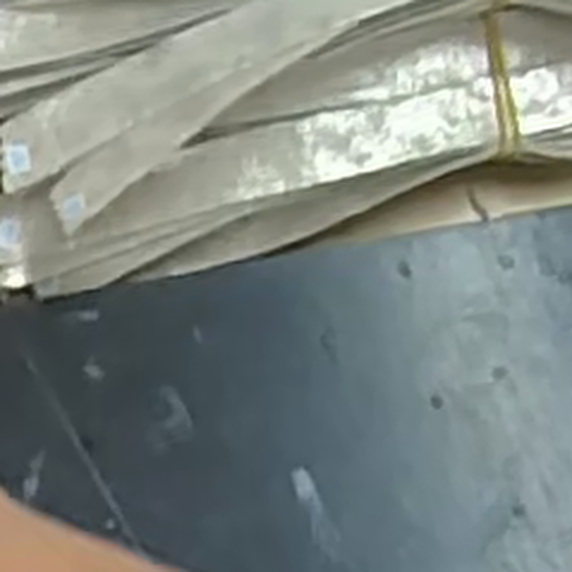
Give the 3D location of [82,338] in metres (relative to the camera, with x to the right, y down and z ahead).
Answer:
(-0.048, 0.012, 0.359)

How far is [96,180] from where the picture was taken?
358 mm

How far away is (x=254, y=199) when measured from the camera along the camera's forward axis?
1.256ft

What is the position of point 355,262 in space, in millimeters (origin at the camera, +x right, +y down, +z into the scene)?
(17, -6, 373)

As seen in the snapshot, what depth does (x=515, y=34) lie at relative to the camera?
0.402 m

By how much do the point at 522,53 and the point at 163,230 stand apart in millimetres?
106

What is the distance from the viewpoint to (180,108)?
1.185 ft

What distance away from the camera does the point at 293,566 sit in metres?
0.335

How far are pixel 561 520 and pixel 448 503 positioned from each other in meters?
0.025

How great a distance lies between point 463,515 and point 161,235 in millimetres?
101

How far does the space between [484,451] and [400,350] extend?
0.098 feet

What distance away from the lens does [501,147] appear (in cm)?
39.5

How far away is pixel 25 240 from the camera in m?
0.375

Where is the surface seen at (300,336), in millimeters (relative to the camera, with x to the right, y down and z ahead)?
(3, 12, 362)

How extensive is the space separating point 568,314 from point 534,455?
0.123 feet

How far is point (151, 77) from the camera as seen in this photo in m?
0.367

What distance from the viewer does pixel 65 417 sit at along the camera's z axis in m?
0.349
